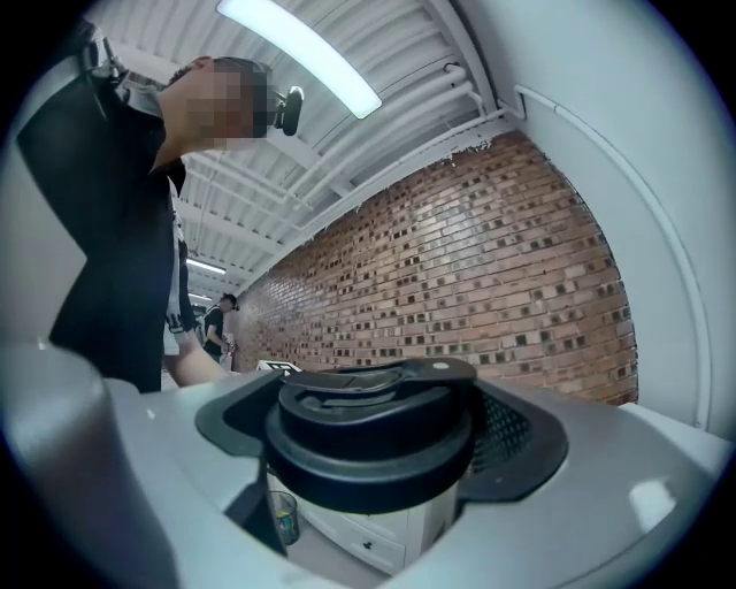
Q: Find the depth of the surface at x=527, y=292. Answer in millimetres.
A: 633 mm
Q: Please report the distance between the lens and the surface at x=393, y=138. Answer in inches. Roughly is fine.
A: 53 in
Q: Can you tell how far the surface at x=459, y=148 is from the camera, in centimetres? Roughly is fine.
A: 104 cm
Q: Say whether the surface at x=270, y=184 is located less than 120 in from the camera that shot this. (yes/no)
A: yes
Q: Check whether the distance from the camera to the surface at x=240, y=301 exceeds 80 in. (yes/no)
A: yes
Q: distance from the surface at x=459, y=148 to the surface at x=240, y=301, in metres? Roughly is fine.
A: 4.99 m
